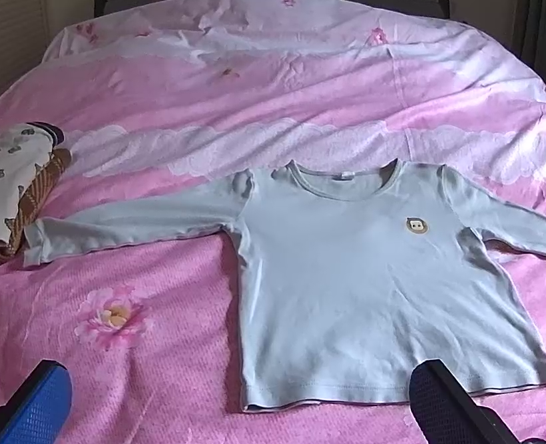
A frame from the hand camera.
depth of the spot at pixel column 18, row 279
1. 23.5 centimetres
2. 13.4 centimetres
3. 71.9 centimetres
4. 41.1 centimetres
4.
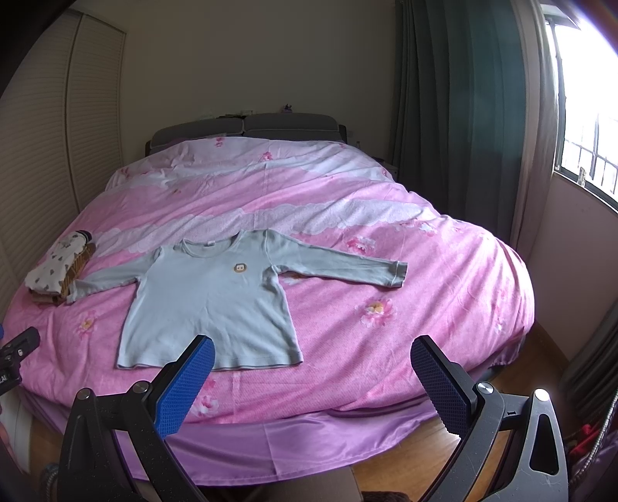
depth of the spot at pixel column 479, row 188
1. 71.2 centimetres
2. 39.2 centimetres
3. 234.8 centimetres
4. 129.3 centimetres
4.
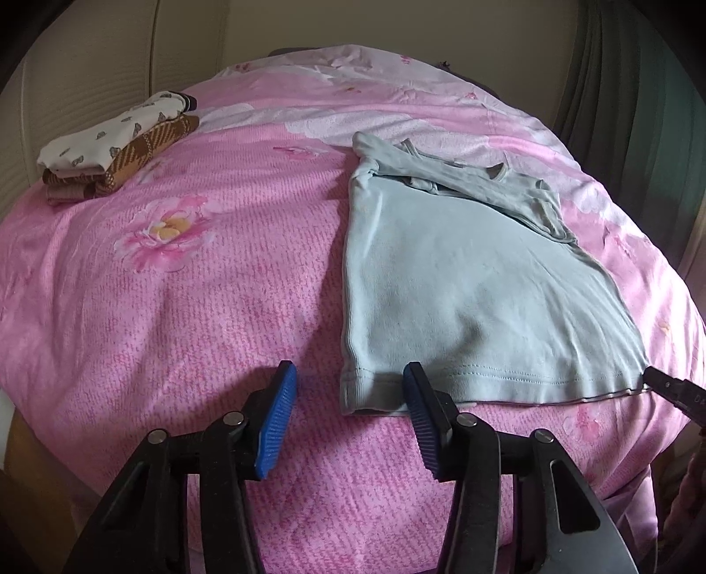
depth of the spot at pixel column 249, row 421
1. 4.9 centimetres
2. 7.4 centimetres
2.
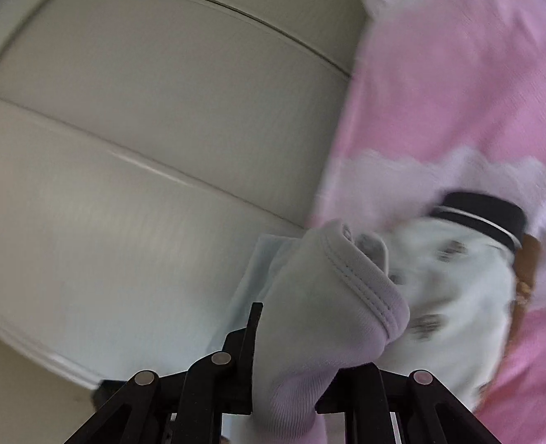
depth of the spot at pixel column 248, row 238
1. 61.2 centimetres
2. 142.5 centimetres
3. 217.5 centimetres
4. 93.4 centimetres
4.
